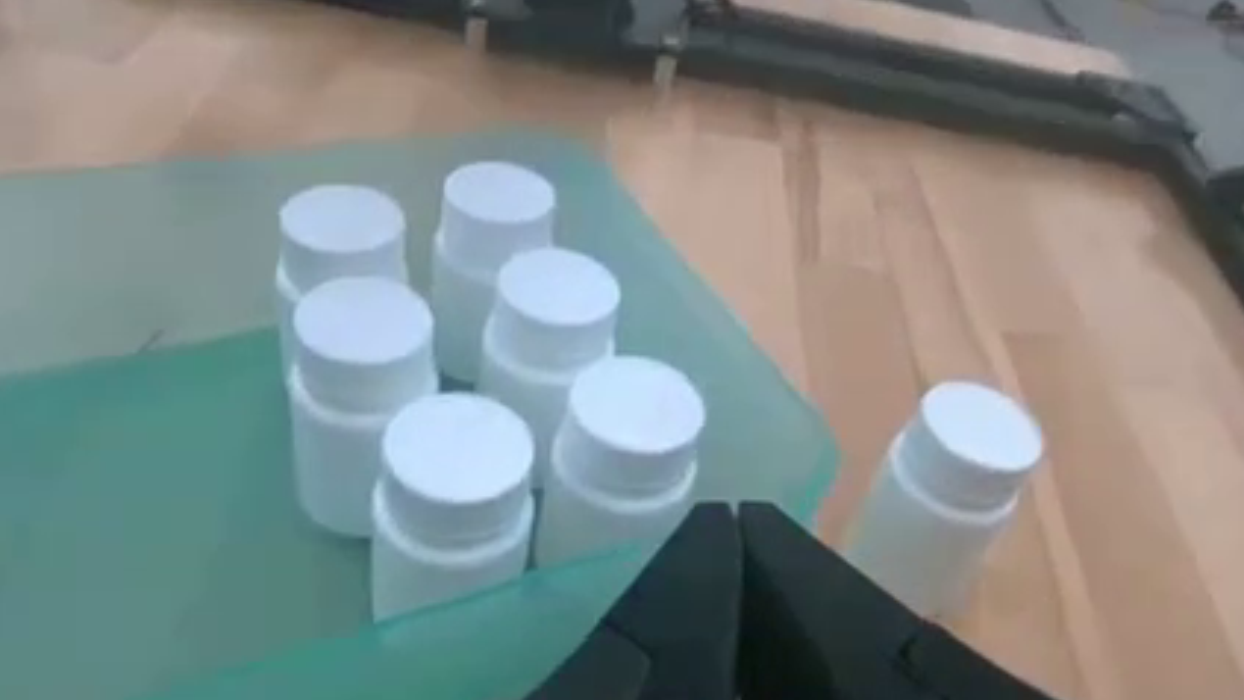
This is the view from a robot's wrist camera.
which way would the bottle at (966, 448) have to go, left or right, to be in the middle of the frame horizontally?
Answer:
Left
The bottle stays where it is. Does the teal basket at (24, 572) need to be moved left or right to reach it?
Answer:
Right
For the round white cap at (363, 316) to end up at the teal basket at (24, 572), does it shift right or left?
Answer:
Left
